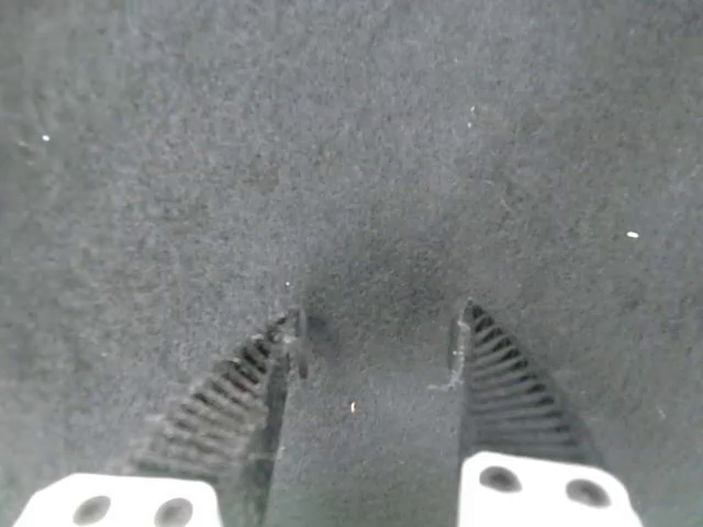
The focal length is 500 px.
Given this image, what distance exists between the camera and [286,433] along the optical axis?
133 mm

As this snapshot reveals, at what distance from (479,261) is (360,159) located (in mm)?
39

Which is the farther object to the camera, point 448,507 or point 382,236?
point 448,507

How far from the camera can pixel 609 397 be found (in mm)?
138

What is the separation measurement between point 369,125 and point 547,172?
0.146ft

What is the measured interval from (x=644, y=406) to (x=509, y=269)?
5.9cm

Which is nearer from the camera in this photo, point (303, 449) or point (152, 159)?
point (152, 159)

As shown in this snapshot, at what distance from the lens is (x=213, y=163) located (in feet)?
0.371

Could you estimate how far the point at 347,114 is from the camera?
113mm

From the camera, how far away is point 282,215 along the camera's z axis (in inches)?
4.63

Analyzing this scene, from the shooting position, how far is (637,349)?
0.444 feet

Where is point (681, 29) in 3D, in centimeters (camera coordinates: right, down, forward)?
(7.7, -5.2, 11.4)

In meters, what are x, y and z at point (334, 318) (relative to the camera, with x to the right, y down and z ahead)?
(-0.003, 0.016, 0.126)

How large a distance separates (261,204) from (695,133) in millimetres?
106

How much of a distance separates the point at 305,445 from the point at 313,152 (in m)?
0.078

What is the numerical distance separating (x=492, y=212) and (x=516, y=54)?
36mm

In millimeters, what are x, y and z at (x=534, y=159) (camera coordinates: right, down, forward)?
(45, -23, 119)

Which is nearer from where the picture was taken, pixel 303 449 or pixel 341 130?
pixel 341 130

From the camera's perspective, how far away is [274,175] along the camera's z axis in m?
0.115

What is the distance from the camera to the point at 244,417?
8.9 centimetres

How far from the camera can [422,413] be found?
0.443 ft
